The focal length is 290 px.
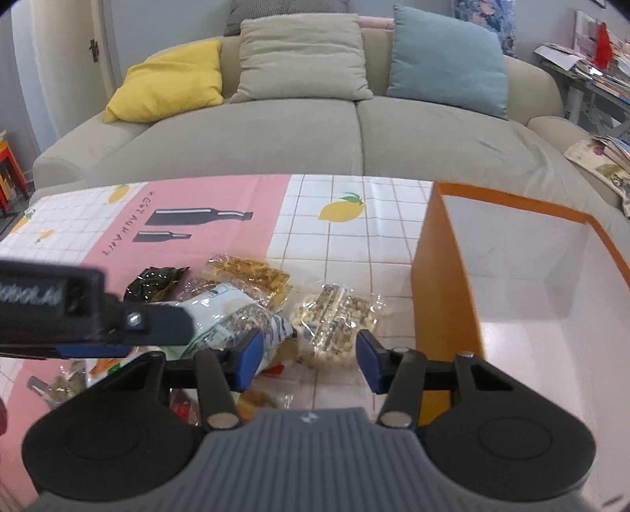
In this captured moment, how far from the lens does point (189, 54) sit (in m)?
0.833

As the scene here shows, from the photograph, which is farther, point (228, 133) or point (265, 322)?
point (228, 133)

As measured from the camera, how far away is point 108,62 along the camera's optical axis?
181.4cm

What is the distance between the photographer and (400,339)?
26.0 centimetres

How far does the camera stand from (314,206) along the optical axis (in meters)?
0.414

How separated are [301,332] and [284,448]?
20.0cm

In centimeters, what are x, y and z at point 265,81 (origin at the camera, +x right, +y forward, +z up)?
(-13.9, 78.4, 57.2)

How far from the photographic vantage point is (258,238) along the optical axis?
36.7cm

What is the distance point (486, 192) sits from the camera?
23.4 cm

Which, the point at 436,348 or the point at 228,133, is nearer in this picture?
the point at 436,348

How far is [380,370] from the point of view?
0.092 m

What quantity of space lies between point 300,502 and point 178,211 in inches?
17.88

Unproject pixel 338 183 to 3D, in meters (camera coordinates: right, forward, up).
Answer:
(0.045, 0.460, 0.132)

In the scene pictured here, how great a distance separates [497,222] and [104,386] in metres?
0.317

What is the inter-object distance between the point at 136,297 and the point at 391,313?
0.868 ft

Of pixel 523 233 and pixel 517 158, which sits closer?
pixel 523 233

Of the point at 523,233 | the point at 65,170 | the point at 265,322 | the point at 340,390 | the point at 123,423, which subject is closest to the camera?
the point at 123,423

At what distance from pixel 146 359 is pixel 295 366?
0.589 ft

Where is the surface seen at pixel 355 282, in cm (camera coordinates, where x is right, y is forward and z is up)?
(4.8, 31.1, -1.8)

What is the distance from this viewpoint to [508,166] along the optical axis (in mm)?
514

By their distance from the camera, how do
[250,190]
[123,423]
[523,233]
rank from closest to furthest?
[123,423] < [523,233] < [250,190]

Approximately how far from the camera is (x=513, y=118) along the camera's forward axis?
2.888 ft
